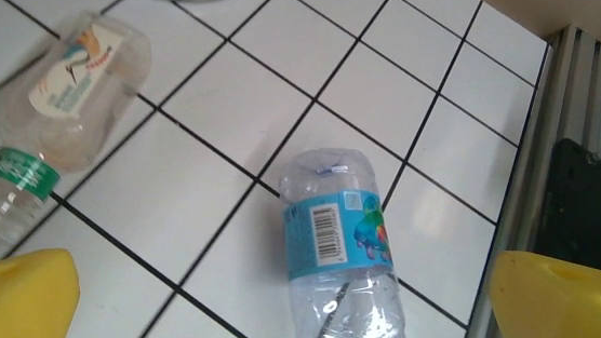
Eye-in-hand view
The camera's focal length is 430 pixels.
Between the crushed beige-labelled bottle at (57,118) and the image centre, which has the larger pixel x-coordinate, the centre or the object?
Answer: the centre
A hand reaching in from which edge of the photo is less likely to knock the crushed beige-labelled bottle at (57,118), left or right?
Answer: right
